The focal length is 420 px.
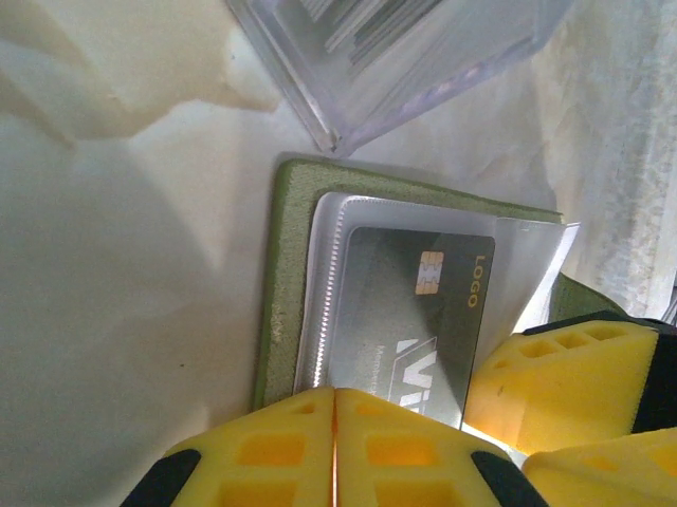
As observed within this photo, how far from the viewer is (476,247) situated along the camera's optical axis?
0.395ft

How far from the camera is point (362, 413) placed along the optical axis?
79 millimetres

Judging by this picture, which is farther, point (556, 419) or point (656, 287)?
point (656, 287)

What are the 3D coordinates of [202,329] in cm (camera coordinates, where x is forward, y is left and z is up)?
(7.6, 2.4, -1.3)

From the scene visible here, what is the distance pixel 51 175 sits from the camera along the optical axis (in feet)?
0.184

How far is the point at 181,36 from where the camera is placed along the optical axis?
6.4 centimetres

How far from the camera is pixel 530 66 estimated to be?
14.4 cm

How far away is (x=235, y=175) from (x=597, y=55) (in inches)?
7.51

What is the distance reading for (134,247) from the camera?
0.065 meters

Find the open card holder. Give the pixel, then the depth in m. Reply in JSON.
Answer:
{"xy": [280, 306], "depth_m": 0.083}

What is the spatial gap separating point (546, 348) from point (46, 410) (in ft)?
0.455

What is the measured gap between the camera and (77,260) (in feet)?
0.197

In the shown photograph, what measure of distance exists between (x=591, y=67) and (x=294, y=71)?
0.171m

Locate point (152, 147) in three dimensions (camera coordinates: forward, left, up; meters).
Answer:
(0.064, 0.028, 0.017)

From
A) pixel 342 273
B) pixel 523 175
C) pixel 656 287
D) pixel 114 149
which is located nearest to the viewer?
pixel 114 149

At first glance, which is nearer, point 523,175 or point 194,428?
point 194,428

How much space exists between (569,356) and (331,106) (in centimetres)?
10.7

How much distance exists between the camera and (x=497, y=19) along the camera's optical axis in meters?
0.049
